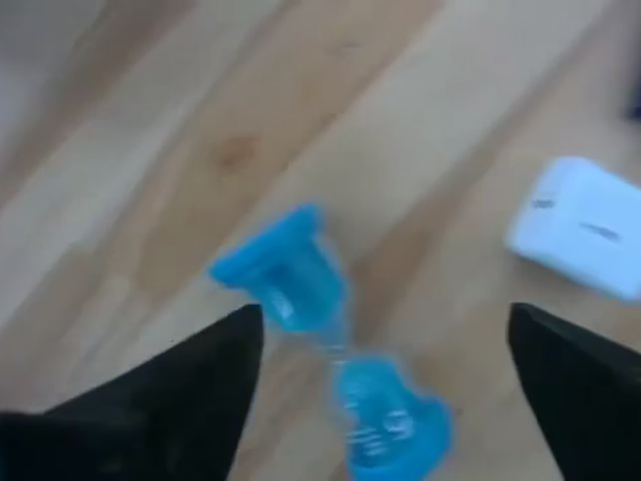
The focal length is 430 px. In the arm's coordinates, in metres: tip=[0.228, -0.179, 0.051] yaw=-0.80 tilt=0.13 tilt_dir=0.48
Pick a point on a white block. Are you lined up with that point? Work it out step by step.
White block: at (594, 227)
Where the gripper would land: (368, 256)
Offset right in the picture ≈ 0.076 m
Offset up in the picture ≈ 0.015 m
Picture right, in the arm's axes = (cos(yaw), sin(yaw)) = (cos(-0.80), sin(-0.80)) = (0.697, -0.717)
Picture up, in the arm's axes = (-sin(yaw), cos(yaw)) = (0.717, 0.697)
Move = offset right × picture right + offset up × picture up = 0.076 × (0.697, -0.717) + 0.015 × (0.717, 0.697) = (0.064, -0.044) m
Target = tip + move = (0.228, -0.179) + (0.064, -0.044) = (0.292, -0.223) m
Distance to move = √(0.064² + (-0.044)²) = 0.078 m
Lined up (within 0.02 m)? 0.078 ≥ 0.02, so no
